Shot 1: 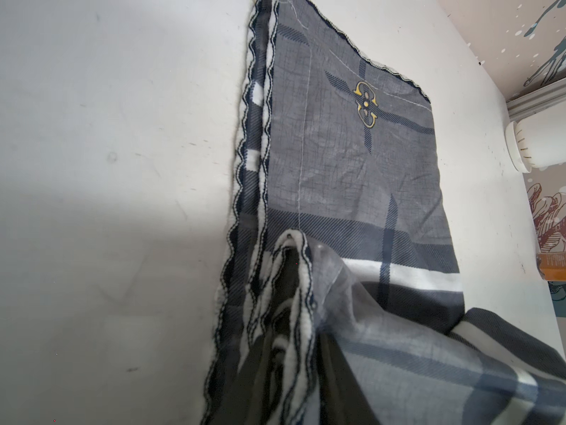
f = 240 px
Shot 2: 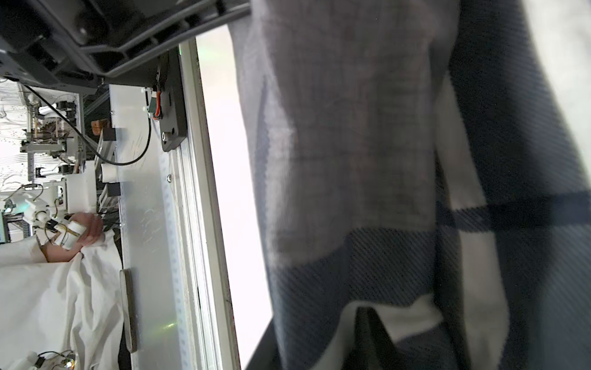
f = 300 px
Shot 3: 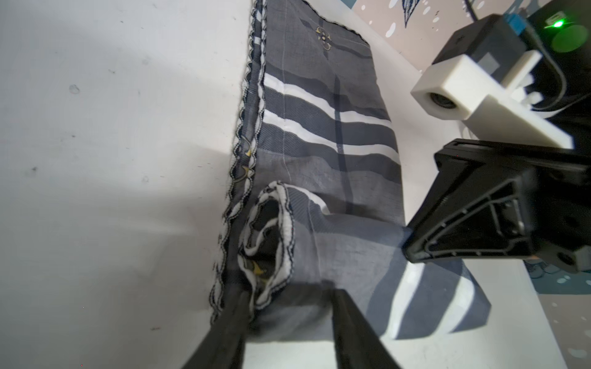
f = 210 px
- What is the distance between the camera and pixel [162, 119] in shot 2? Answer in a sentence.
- Pixel [162, 119] in shot 2 lies at roughly 36 centimetres from the camera.
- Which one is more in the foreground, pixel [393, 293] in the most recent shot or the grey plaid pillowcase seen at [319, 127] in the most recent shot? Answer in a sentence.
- Looking at pixel [393, 293] in the most recent shot and the grey plaid pillowcase seen at [319, 127] in the most recent shot, the camera sits closer to pixel [393, 293] in the most recent shot.
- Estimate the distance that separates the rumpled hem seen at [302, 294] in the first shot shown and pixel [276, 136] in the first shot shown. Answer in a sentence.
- The vector from the rumpled hem seen at [302, 294] in the first shot shown to pixel [276, 136] in the first shot shown has a length of 9 centimetres.
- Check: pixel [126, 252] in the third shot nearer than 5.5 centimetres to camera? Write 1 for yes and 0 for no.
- 0
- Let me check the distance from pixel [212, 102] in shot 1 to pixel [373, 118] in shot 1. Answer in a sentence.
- From pixel [212, 102] in shot 1 to pixel [373, 118] in shot 1 it is 14 centimetres.
